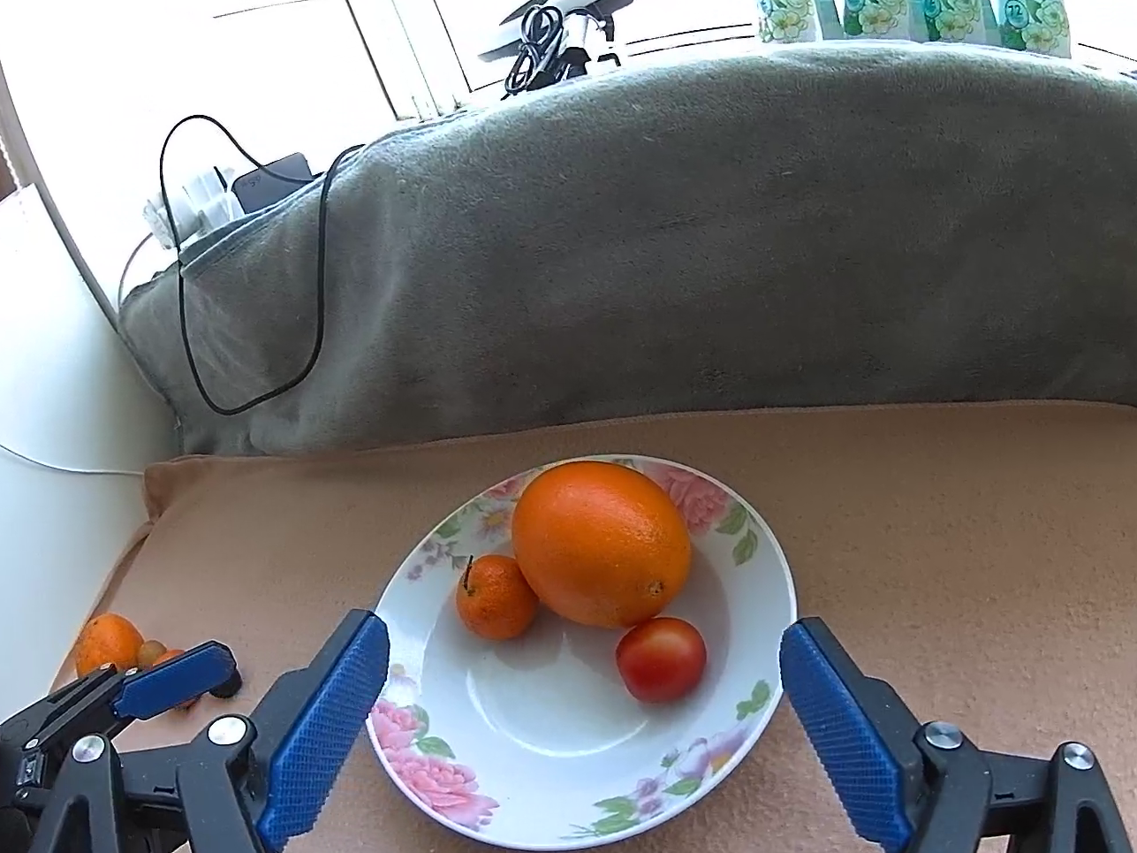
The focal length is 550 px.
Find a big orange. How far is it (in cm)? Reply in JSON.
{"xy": [599, 534], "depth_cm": 19.1}
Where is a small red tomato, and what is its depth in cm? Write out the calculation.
Pixel: (663, 654)
Edges: (622, 679), (702, 639)
Apparent size = √((702 − 622)² + (679 − 639)²) = 89 px
Physical size ≈ 3.2 cm
Depth = focal length × physical size / apparent size = 550 × 3.2 / 89 = 19.8 cm
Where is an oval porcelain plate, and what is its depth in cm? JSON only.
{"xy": [525, 742], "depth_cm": 19.8}
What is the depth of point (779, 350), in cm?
24.5
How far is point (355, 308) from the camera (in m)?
0.282
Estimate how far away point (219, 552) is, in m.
0.368
